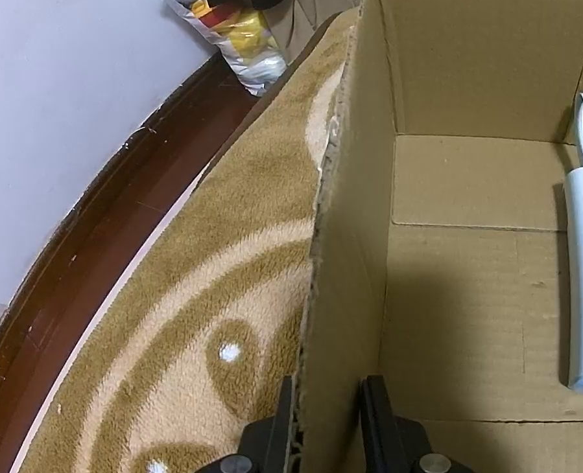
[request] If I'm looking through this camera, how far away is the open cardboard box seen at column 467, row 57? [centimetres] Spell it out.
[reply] eighteen centimetres
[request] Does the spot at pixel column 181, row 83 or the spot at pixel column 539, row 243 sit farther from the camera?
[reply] the spot at pixel column 181, row 83
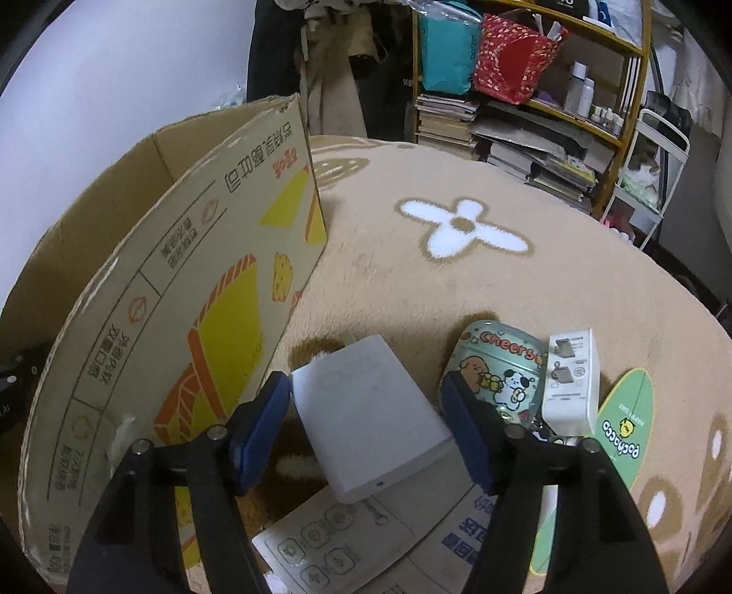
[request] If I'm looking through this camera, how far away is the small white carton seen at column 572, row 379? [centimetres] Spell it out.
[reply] ten centimetres
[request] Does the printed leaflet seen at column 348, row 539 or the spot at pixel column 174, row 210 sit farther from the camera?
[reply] the printed leaflet seen at column 348, row 539
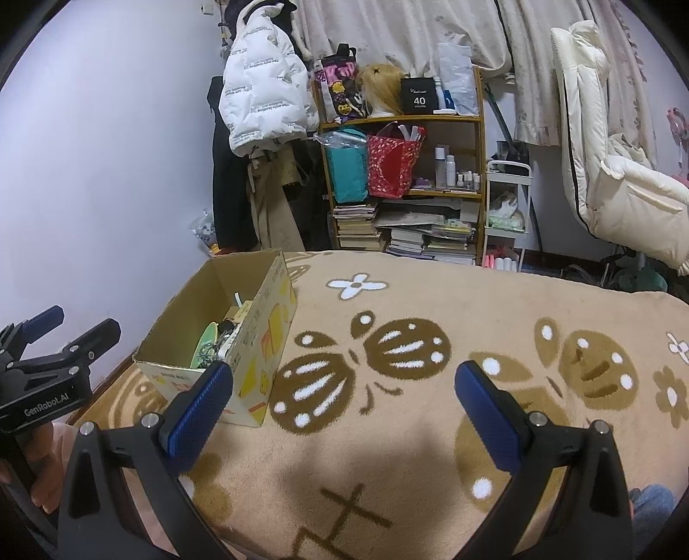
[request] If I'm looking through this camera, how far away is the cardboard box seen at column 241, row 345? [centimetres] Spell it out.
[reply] twenty-five centimetres
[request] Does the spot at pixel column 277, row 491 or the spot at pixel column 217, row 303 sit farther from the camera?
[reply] the spot at pixel column 217, row 303
